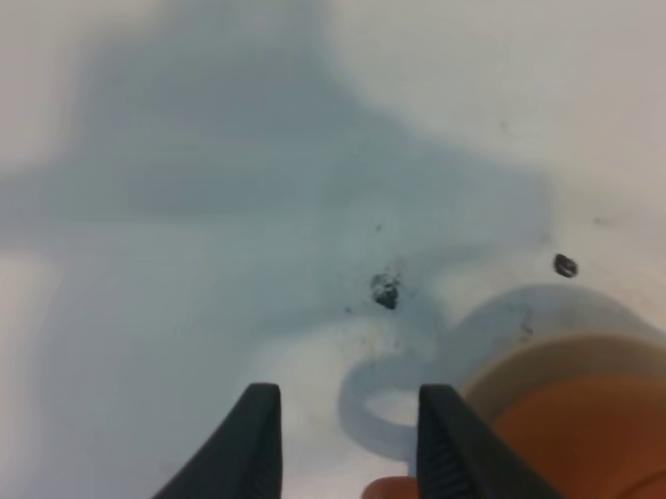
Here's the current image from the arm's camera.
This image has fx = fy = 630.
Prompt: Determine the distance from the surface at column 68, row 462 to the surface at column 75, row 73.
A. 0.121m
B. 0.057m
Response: A.

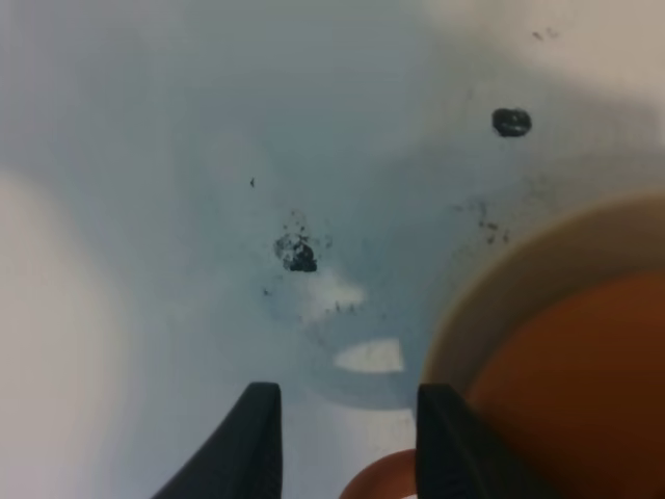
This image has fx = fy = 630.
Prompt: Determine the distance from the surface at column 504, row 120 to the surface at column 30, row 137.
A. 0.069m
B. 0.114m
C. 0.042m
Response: B.

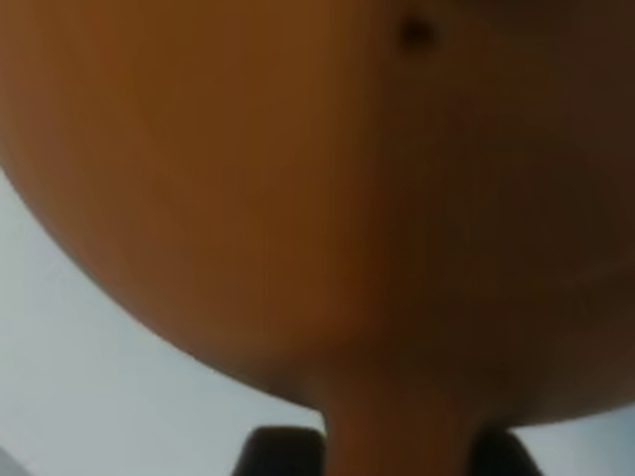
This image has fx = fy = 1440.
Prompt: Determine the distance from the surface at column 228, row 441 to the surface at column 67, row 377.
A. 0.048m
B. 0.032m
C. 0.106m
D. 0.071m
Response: A.

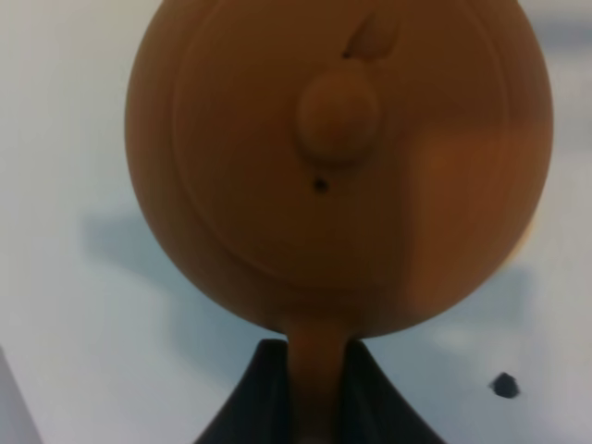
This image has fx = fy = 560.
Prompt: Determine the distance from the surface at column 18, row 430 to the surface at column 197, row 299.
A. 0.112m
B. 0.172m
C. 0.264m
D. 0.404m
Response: B.

